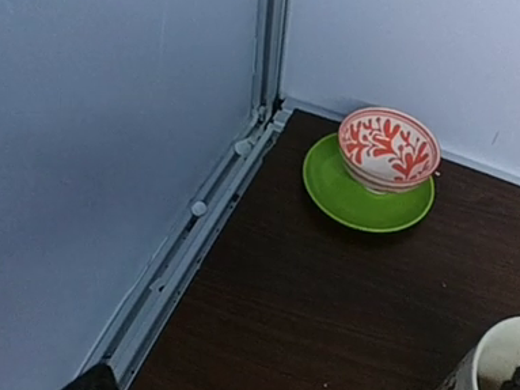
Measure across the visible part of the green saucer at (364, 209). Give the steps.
True size ≈ 14.4 cm
Opposite edges: (304, 163), (422, 217)
Apparent size = √((422 - 304)² + (217 - 163)²) = 130 px
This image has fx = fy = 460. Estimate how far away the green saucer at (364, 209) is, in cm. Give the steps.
Distance = focal length · true size / apparent size = 460 · 14.4 / 130 = 51.0 cm
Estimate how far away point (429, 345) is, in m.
0.394
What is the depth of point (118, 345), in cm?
39.3
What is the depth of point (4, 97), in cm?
21.0
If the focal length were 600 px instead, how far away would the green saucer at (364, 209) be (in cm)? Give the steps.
Distance = focal length · true size / apparent size = 600 · 14.4 / 130 = 66.5 cm
